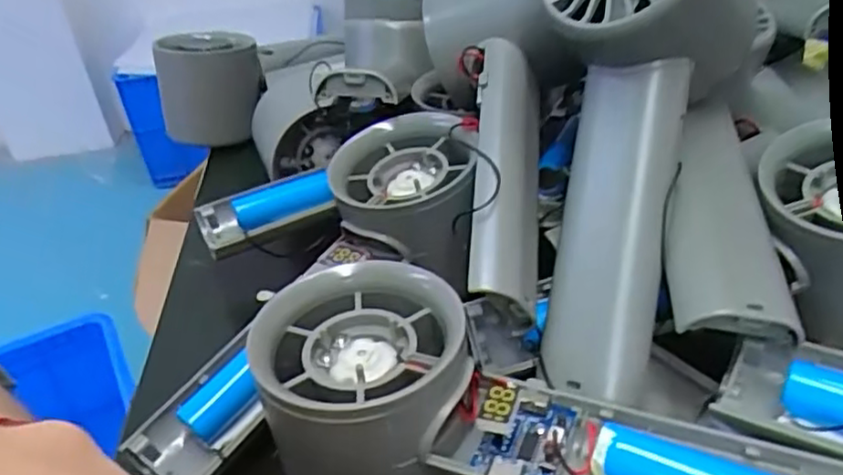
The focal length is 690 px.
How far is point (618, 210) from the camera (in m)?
0.20
